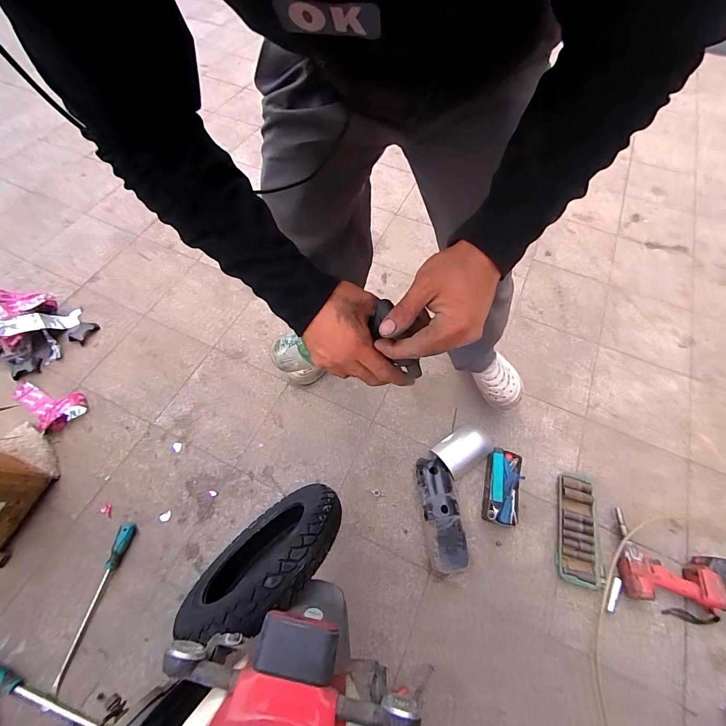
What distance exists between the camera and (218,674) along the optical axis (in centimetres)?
40.7

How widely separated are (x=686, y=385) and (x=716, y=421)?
0.131m

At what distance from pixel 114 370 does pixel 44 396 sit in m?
0.209

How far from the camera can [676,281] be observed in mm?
1340

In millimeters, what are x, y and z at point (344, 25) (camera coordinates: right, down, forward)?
(-13, -242, 244)

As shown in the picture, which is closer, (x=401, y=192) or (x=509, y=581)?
(x=509, y=581)

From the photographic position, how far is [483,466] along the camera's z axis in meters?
0.997

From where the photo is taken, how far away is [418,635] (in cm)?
80.8

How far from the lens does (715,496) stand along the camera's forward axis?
958 mm

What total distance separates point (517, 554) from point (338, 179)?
0.981m

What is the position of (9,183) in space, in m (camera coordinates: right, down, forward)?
(-1.711, -0.871, 1.649)

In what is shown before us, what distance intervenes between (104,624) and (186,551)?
212mm

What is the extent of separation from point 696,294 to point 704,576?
40.08 inches

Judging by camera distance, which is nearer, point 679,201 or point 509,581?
point 509,581

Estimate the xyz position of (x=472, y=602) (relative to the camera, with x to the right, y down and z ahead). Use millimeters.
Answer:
(271, 590, 839)

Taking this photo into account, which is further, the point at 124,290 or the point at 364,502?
the point at 124,290

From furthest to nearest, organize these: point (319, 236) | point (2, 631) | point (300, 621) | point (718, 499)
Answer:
point (718, 499), point (2, 631), point (319, 236), point (300, 621)

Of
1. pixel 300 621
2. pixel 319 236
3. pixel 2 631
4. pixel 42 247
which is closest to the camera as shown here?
pixel 300 621

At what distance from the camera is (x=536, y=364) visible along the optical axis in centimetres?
115.0

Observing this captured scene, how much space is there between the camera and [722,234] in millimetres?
1453

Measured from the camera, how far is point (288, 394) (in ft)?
3.558

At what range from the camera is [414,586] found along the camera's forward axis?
2.793 feet

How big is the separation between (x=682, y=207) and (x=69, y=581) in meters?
2.533
